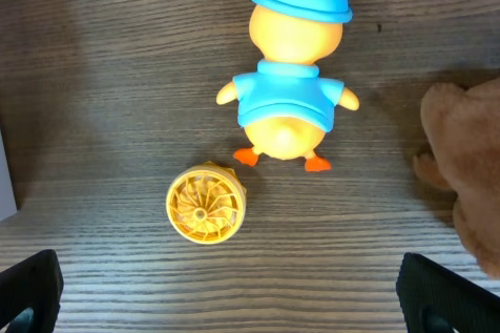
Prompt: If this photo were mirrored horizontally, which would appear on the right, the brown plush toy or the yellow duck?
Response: the yellow duck

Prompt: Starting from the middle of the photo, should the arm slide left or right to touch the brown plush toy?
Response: right

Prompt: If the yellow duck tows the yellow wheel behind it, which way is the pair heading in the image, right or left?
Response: right

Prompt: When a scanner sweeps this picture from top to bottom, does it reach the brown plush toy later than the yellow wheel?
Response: no

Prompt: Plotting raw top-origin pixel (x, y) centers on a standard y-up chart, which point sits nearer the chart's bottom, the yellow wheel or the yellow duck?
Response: the yellow duck

